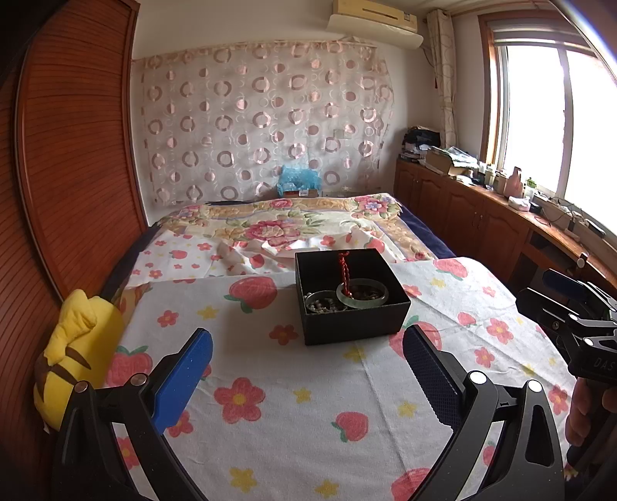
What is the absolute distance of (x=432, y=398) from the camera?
0.234 ft

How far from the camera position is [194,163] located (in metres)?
1.779

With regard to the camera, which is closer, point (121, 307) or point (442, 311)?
point (442, 311)

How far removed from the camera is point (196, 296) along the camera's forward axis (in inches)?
13.59

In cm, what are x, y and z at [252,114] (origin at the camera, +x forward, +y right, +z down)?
(166.6, -46.9, -123.1)

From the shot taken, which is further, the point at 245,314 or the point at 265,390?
the point at 245,314

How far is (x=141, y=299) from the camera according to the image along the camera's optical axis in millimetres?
329

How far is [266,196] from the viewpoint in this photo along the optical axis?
82.14 inches

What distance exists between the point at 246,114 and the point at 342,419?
6.841 ft

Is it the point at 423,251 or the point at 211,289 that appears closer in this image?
the point at 211,289

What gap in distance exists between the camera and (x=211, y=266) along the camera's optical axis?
87.6cm

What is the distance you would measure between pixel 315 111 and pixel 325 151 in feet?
1.265

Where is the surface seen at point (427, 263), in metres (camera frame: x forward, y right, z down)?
(0.433, 0.238, 0.003)

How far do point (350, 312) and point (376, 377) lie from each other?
0.270 feet

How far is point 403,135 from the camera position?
6.421 ft

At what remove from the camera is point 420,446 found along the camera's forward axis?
0.161 m

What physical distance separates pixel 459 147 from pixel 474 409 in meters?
2.365

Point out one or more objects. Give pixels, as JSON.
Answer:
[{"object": "green bangle", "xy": [362, 293]}]
